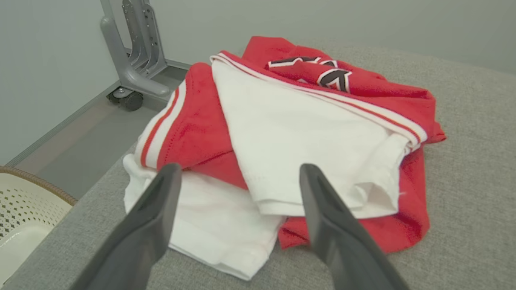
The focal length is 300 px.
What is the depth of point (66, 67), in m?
0.66
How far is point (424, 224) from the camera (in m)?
0.16
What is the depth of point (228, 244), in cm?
16.6
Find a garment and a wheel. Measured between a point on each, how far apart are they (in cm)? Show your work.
Garment: at (272, 110), depth ~ 19.3 cm
Wheel: at (132, 101), depth ~ 84.3 cm
Gap in the image plane ~ 33.5 cm
Depth gap = 84.3 - 19.3 = 65.0 cm
Distance = sqrt(gap in the image plane**2 + depth gap**2) = sqrt(33.5**2 + 65.0**2) = 73.1 cm
